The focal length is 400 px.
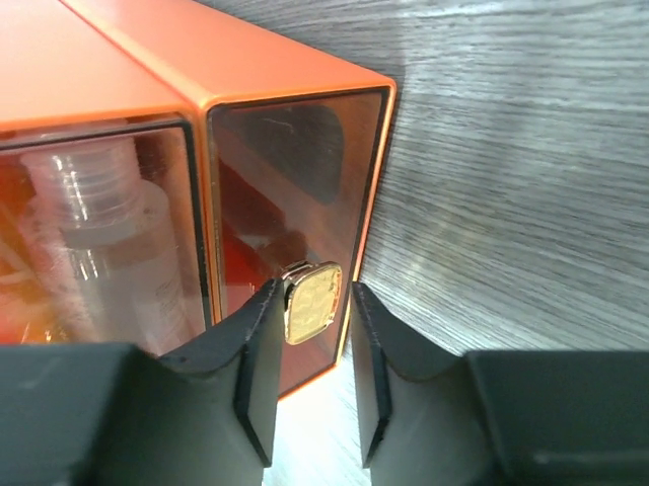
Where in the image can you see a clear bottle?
[101,238]

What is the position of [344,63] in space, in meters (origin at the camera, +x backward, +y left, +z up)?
(-0.144, -0.007, 0.065)

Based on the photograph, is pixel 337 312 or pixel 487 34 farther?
pixel 337 312

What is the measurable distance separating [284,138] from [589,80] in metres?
0.081

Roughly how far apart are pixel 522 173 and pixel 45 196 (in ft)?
0.426

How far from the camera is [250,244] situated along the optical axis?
134 millimetres

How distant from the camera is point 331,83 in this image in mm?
122

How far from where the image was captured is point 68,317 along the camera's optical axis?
4.62 inches

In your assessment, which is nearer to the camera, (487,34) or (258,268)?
(487,34)

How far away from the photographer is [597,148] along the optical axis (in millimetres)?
98

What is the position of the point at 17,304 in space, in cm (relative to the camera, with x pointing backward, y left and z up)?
(-10.9, 8.5, -1.7)

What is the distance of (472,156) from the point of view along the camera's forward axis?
5.00 inches

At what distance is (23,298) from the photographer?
0.109 m

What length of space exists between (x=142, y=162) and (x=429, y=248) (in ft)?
0.341

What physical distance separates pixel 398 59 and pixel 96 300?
0.126 meters

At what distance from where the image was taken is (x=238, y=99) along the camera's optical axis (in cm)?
10.4

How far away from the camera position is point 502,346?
14.0cm

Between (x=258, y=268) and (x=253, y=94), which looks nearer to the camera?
(x=253, y=94)
